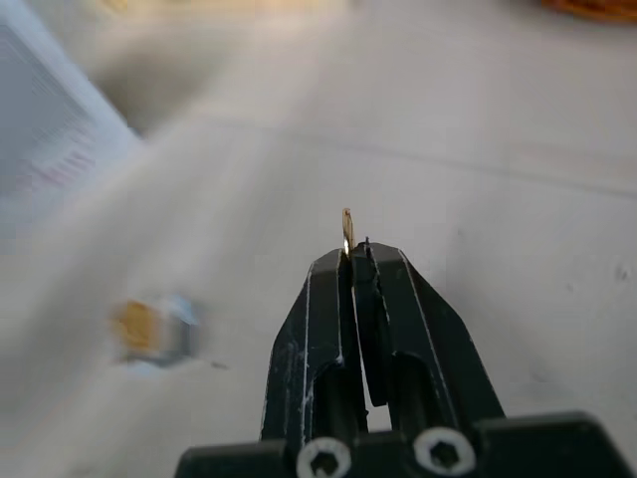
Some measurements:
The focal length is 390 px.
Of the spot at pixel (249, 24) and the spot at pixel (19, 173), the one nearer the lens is the spot at pixel (19, 173).
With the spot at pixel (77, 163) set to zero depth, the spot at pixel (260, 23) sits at 0.068 meters.
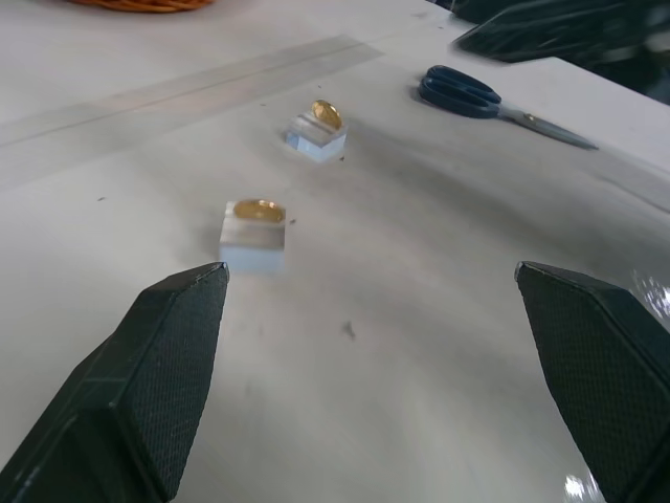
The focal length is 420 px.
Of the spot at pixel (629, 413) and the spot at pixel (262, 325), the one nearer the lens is the spot at pixel (629, 413).
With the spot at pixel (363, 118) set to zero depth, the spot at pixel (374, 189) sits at -0.061 meters.
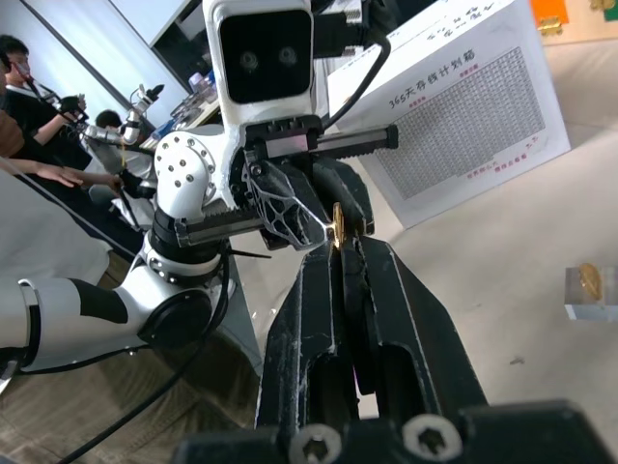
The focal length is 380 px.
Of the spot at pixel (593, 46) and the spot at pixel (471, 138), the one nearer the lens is the spot at pixel (471, 138).
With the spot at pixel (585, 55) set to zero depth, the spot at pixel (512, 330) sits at -0.170 meters.
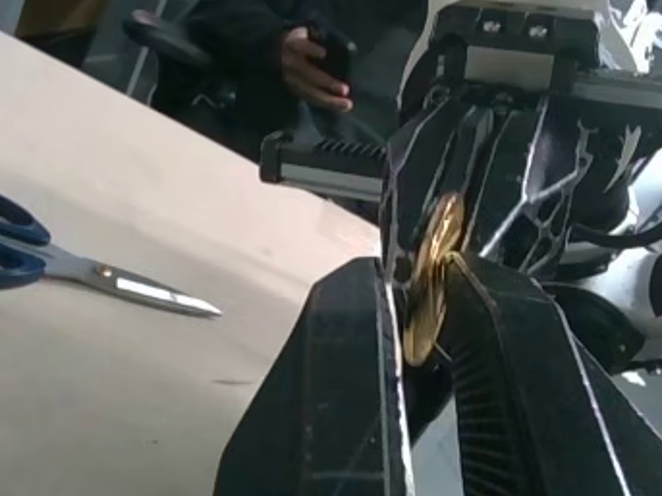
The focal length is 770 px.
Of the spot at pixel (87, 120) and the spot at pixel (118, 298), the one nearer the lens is the spot at pixel (118, 298).
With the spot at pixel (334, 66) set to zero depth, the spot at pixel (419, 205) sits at -1.044 meters.
